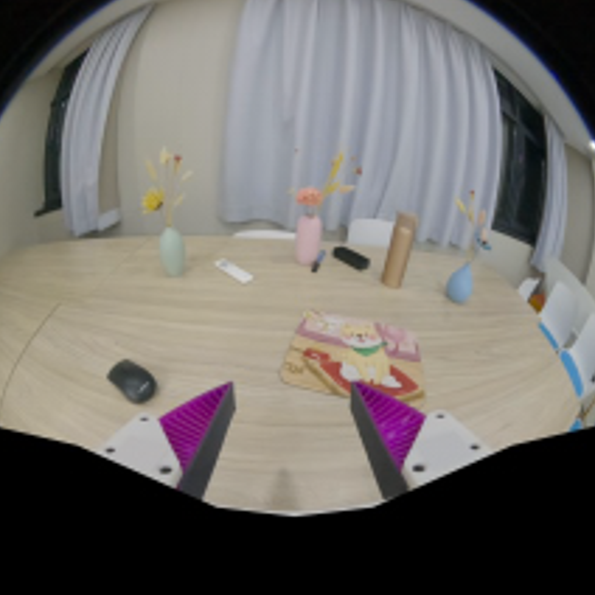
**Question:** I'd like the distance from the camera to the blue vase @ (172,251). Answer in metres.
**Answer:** 0.553 m from the camera.

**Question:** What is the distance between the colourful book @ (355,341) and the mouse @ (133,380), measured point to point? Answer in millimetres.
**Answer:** 406 mm

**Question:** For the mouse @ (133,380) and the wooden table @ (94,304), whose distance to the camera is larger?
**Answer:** The wooden table, it's more distant.

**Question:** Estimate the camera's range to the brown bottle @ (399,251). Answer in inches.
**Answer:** Depth: 24.1 in.

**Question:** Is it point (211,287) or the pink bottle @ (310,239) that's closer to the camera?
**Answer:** That would be point (211,287).

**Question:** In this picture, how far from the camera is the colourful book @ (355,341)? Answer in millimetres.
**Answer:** Estimated at 473 mm.

